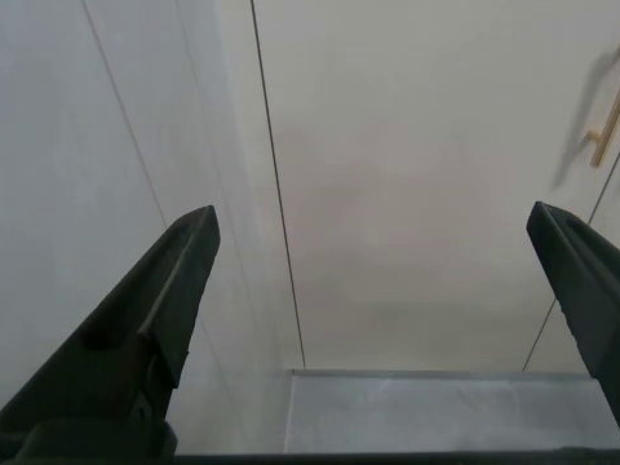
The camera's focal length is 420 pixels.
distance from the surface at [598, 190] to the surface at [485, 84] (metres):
0.213
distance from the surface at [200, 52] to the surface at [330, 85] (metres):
0.133
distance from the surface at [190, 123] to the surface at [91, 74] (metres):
0.115
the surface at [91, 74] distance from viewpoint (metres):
0.214
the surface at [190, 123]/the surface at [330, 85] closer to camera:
surface at [190, 123]
